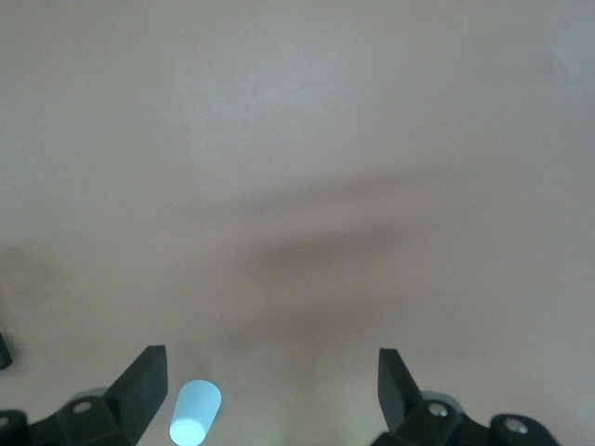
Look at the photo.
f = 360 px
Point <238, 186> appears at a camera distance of 21.8 in.
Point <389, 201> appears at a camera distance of 22.1 in.
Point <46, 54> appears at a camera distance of 19.9 in.
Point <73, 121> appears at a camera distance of 20.8 in.
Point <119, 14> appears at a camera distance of 19.5 in.
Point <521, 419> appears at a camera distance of 4.1 in.
